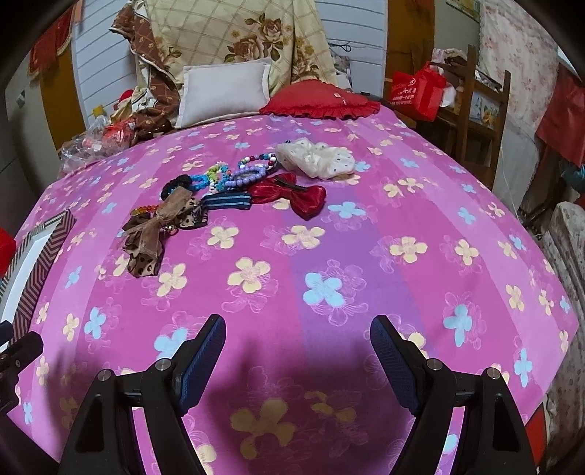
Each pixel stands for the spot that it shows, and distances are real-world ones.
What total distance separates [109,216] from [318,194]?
36.2cm

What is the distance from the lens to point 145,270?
0.689 ft

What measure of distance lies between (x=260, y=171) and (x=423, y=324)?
28.1 centimetres

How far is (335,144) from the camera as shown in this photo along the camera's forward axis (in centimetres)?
42.6

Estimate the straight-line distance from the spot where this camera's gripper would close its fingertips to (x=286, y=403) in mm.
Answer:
65

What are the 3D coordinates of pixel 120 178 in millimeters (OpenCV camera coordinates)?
(-427, -199, 403)

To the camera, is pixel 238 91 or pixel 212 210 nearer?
pixel 212 210

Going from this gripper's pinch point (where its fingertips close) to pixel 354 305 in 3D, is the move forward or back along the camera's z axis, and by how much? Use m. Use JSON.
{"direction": "forward", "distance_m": 0.056}

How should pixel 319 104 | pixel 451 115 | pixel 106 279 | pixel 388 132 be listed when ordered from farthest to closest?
pixel 451 115 > pixel 319 104 > pixel 388 132 > pixel 106 279

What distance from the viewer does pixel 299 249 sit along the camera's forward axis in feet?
0.756

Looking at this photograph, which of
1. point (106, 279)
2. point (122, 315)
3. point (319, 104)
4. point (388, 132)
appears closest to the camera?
point (122, 315)

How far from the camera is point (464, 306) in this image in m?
0.174

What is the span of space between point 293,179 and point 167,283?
0.215 m

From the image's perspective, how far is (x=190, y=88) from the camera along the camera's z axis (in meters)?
0.714

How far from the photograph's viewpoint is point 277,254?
22.6 cm

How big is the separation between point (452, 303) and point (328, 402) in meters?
0.149

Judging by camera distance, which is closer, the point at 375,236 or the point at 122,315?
the point at 122,315

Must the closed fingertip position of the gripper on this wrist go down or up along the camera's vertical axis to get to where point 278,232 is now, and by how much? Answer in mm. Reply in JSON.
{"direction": "up", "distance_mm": 67}

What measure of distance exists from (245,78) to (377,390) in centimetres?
110.2

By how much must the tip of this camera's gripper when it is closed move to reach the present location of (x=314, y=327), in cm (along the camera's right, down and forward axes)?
(1.5, 1.8, 4.4)

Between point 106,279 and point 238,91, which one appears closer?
point 106,279

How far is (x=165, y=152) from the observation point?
0.466 metres

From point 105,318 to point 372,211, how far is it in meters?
0.340

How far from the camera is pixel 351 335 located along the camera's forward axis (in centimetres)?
16.8

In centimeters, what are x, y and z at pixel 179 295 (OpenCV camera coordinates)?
(-11.1, 3.4, 19.5)

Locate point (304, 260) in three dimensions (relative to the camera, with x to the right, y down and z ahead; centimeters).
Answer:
(1.0, 0.1, 22.0)

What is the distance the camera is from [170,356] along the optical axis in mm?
155
